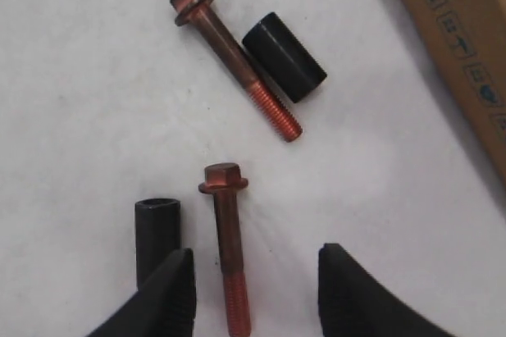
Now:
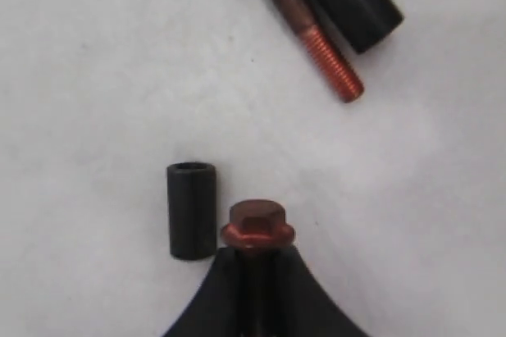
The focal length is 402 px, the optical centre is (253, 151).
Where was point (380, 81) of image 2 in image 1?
[314, 124]
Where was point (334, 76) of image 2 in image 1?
[276, 121]
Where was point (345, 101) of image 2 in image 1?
[287, 140]
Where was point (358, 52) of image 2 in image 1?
[294, 101]
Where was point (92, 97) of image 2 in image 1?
[66, 144]
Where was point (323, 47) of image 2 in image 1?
[266, 98]
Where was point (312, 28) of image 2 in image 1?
[256, 83]
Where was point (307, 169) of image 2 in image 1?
[258, 200]
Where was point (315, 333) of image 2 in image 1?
on the gripper
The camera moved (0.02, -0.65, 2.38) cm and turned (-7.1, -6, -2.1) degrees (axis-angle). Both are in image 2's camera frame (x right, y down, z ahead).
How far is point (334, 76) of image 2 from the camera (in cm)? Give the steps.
Same point in image 1: (276, 121)
Lens distortion: small
Without the rotation = (276, 121) rotated by (7.1, 6, 2.1) degrees = (322, 71)
Disparity in x = 322 - 334 = -12 px
Pixels from centre = 322 - 253 = 69 px
Depth = (focal length × move right - pixels from centre × move ahead) / disparity = (402 × 0.02 - 69 × 2.38) / (-12) = (8.04 - 164.22) / (-12) = -156.18 / (-12) = 13.0 cm
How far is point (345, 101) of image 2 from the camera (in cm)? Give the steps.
Same point in image 1: (287, 140)
Lens distortion: small
Without the rotation = (287, 140) rotated by (7.1, 6, 2.1) degrees = (332, 91)
Disparity in x = 332 - 345 = -13 px
Pixels from centre = 332 - 253 = 79 px
Depth = (focal length × move right - pixels from centre × move ahead) / disparity = (402 × 0.02 - 79 × 2.38) / (-13) = (8.04 - 188.02) / (-13) = -179.98 / (-13) = 13.8 cm
